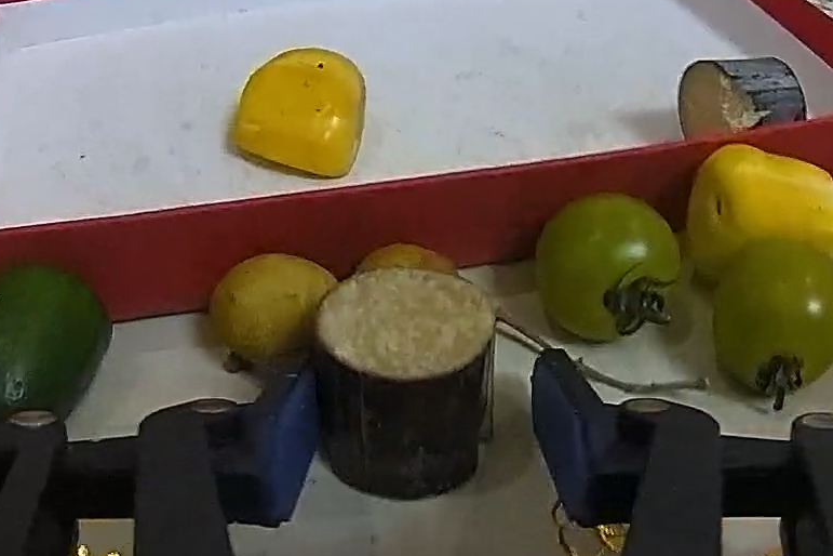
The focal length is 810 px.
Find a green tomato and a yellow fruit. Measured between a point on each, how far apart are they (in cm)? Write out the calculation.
Green tomato: pixel (606, 252), depth ≈ 17.6 cm
Yellow fruit: pixel (264, 305), depth ≈ 16.6 cm
Gap across the image ≈ 7.5 cm
Depth gap = 17.6 − 16.6 = 1.0 cm
Total distance = √(gap across the image² + depth gap²) = √(7.5² + 1.0²) = 7.6 cm
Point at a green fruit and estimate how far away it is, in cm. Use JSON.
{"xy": [36, 340], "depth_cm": 15.0}
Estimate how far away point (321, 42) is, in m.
0.313
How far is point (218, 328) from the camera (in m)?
0.172
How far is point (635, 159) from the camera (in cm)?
19.7
